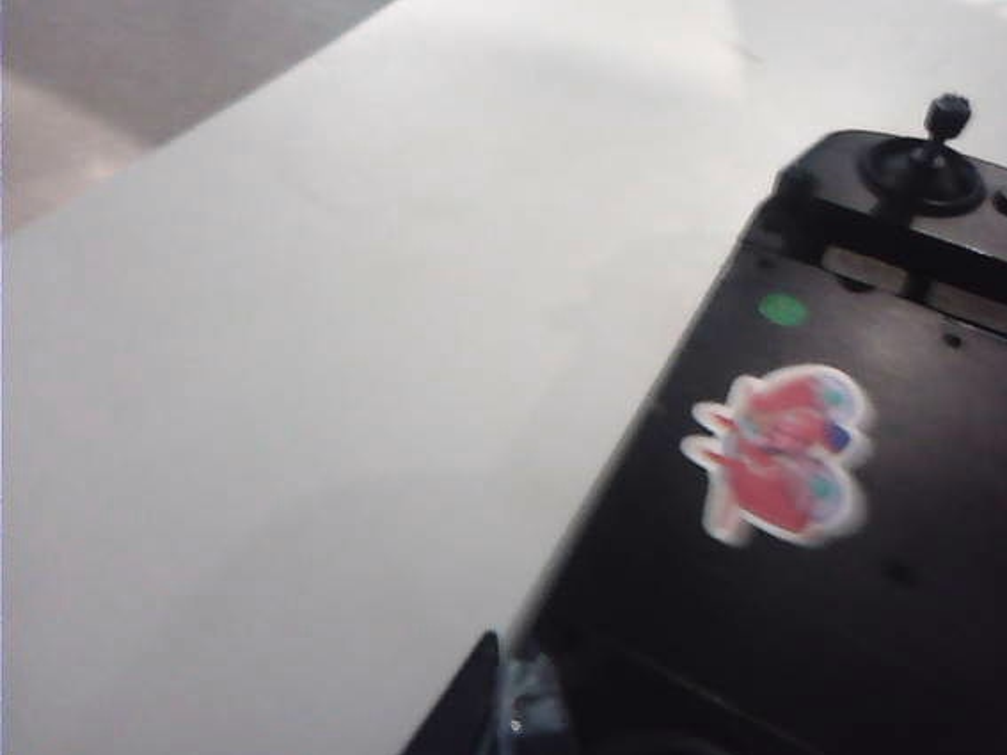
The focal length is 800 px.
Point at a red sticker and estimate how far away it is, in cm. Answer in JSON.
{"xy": [780, 452], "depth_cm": 16.0}
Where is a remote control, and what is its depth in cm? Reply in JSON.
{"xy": [835, 535], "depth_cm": 14.9}
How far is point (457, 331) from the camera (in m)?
0.199
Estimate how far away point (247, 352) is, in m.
0.183
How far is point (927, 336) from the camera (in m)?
0.189
